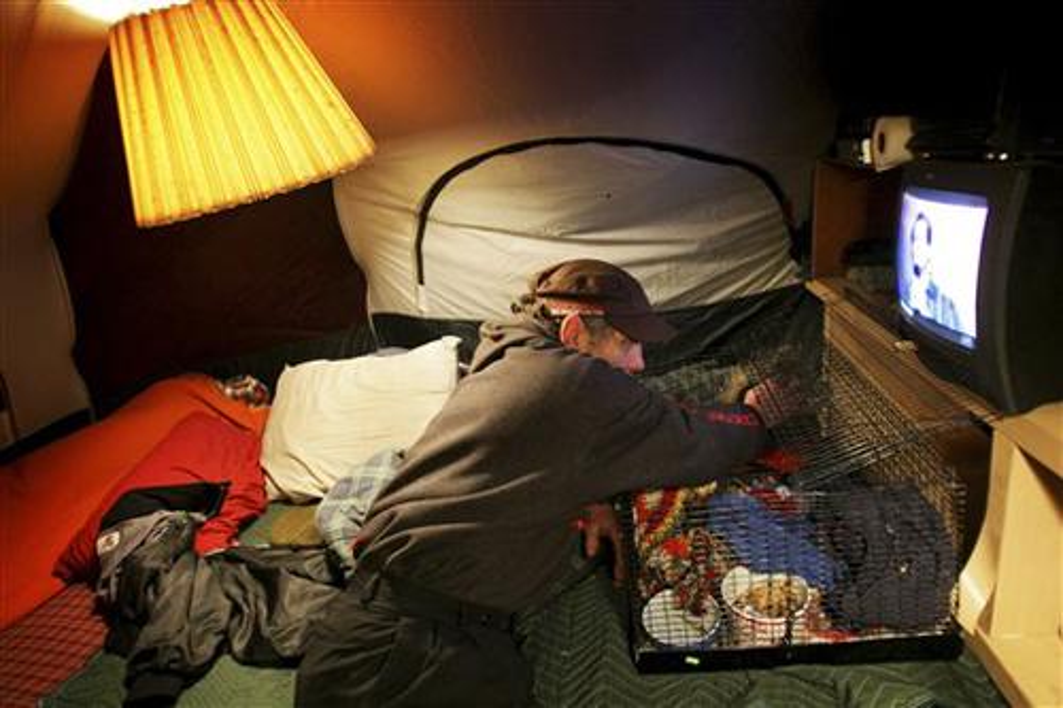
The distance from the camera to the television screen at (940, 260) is 1508 mm.
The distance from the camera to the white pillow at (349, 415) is 2442 mm.
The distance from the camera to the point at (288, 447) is 2456 mm.
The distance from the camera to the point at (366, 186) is 2636 mm.
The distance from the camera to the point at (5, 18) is 1800 mm.
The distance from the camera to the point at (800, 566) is 1616 mm.
